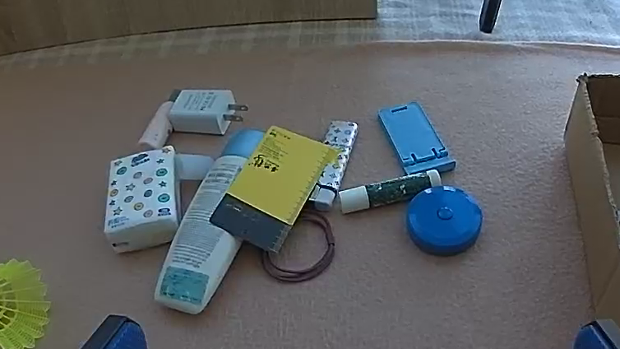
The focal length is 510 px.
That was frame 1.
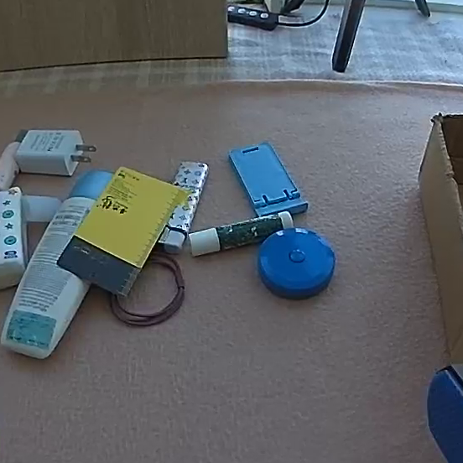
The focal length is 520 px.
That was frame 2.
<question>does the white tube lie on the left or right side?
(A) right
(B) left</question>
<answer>(B)</answer>
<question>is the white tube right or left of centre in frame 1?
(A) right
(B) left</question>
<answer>(B)</answer>
